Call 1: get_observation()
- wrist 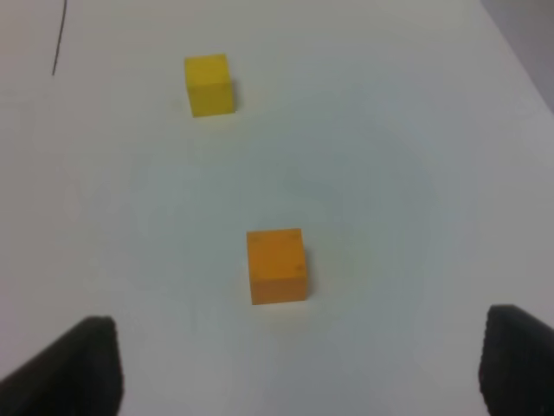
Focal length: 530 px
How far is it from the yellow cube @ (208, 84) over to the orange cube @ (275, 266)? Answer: 19.4 cm
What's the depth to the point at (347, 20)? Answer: 60.0 cm
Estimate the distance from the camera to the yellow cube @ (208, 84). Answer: 46.7 cm
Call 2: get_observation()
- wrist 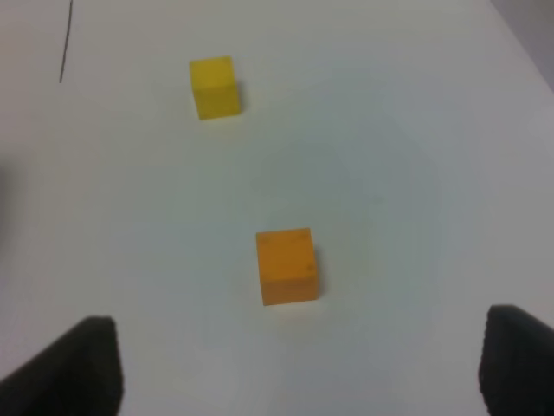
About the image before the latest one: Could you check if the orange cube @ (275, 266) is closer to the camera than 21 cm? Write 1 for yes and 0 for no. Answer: 0
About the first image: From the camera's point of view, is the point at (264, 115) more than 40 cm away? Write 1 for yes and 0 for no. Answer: 1
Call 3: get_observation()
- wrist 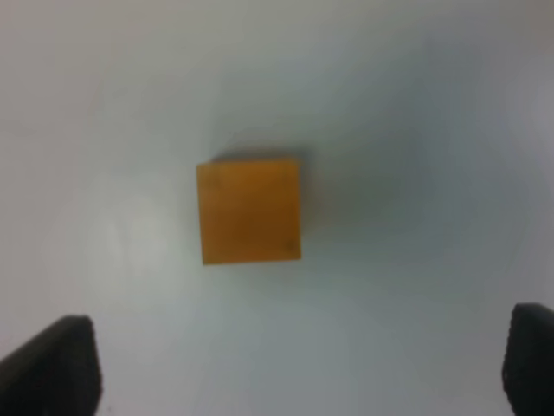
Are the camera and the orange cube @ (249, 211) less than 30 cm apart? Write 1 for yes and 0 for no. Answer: 1
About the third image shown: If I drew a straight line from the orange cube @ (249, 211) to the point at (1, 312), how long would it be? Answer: 12.5 cm
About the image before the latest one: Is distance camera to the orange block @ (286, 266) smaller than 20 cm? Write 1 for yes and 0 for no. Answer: 0
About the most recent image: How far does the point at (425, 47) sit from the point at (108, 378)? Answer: 20.4 cm
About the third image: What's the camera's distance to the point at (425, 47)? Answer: 23.4 cm
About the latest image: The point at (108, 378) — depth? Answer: 23.9 cm
